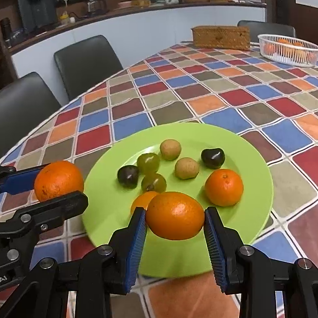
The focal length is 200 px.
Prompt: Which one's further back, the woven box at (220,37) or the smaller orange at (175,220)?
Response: The woven box

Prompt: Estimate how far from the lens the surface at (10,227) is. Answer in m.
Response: 0.086m

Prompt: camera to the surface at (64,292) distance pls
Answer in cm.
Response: 6.6cm

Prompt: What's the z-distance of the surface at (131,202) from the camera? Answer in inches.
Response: 9.0in

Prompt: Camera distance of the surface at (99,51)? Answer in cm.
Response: 100.4cm

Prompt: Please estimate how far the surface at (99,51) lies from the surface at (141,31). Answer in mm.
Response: 549mm

